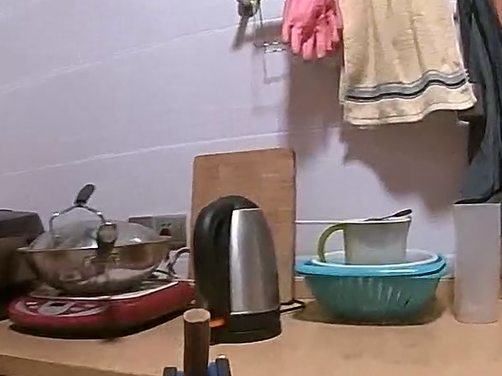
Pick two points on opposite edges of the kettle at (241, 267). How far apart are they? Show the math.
Physical size ≈ 13.7 cm
Endpoints: (194, 273), (275, 264)
Size in pixels = √((275 − 194)² + (273 − 264)²) = 81 px
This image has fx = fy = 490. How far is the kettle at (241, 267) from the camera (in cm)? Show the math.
Distance = focal length × physical size ÷ size in pixels = 490 × 13.7 ÷ 81 = 82.9 cm
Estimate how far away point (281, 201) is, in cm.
109.1
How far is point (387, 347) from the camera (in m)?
0.684
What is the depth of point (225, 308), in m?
0.770
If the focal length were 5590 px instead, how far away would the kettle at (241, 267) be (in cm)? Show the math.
Distance = focal length × physical size ÷ size in pixels = 5590 × 13.7 ÷ 81 = 945.5 cm
